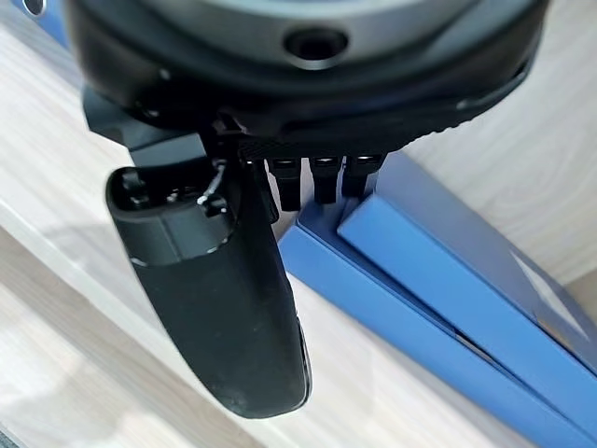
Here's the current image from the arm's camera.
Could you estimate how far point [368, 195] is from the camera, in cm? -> 13.8 centimeters
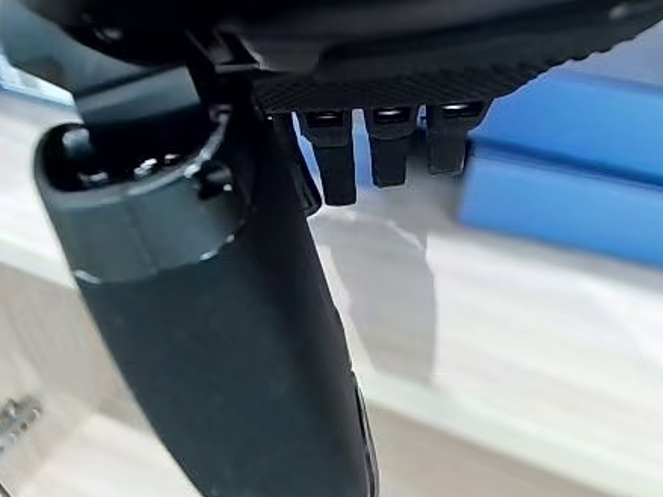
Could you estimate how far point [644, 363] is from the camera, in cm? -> 17.0 centimeters
